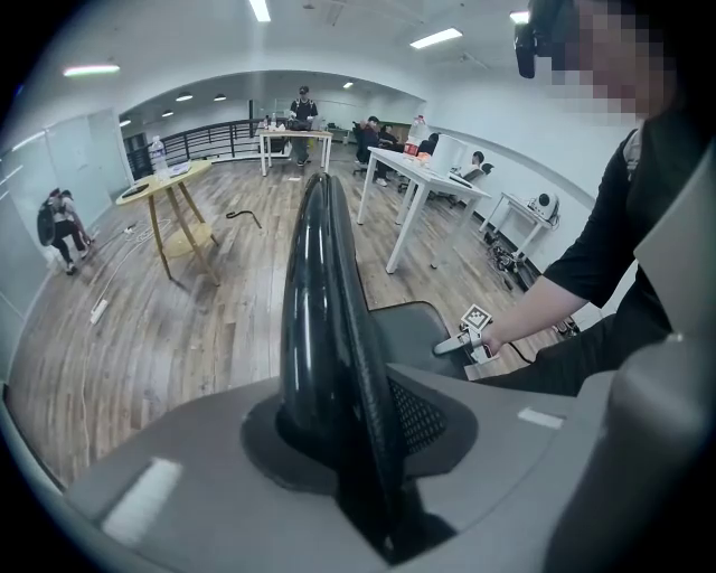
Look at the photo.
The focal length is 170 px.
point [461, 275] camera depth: 1.41m.
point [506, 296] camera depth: 1.33m.
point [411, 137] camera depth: 0.86m.
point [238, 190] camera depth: 1.95m.
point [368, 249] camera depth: 1.47m.
